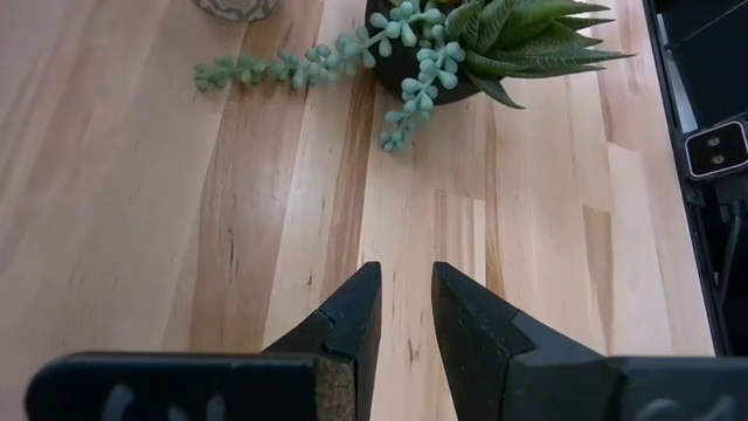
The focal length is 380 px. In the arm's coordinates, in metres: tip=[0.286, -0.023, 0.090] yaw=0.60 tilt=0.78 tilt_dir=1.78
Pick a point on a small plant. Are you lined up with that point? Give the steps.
Small plant: pixel (469, 42)
Where the gripper would land if lowered straight down: (327, 314)
Gap right in the picture ≈ 0.049 m
Gap up in the picture ≈ 0.130 m
Picture right, in the arm's axes = (cos(yaw), sin(yaw)) = (cos(0.60), sin(0.60)) = (0.825, 0.565)
Picture up, in the arm's axes = (-sin(yaw), cos(yaw)) = (-0.565, 0.825)
Move = gap right * picture right + gap up * picture up = 0.049 * (0.825, 0.565) + 0.130 * (-0.565, 0.825) = (-0.033, 0.135) m
Target = tip + move = (0.286, -0.023) + (-0.033, 0.135) = (0.253, 0.112) m
Distance to move = sqrt((-0.033)^2 + 0.135^2) = 0.139 m
Lined up (within 0.02 m)? 0.139 >= 0.02, so no
